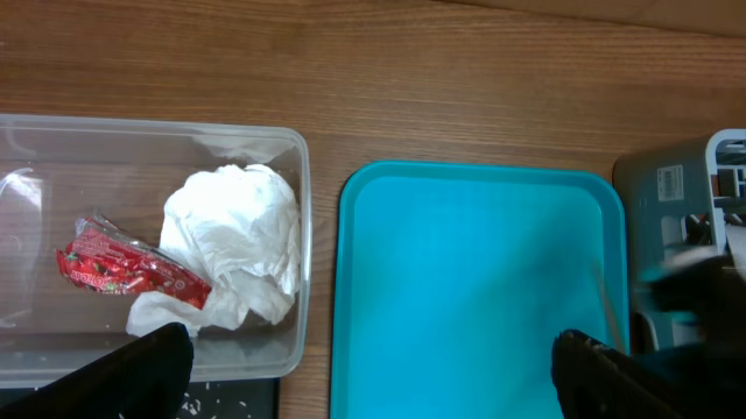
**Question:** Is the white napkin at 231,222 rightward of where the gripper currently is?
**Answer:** No

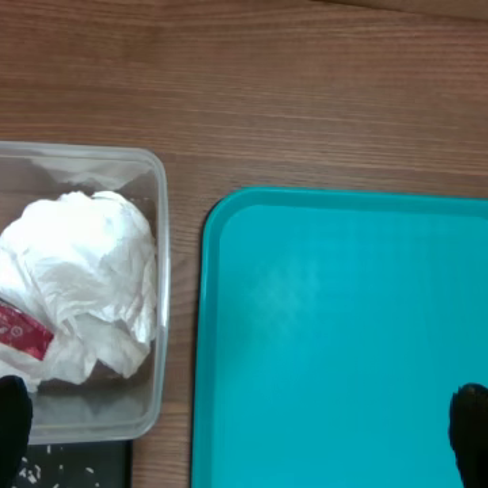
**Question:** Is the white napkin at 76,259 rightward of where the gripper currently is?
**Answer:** No

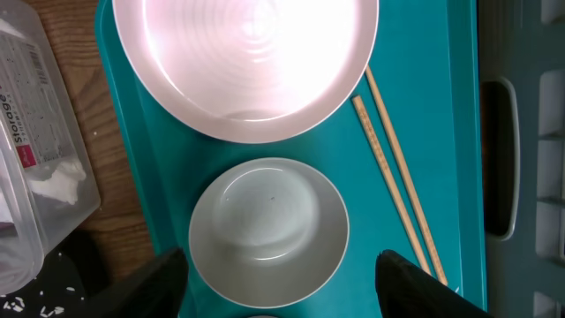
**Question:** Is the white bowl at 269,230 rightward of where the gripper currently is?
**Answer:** No

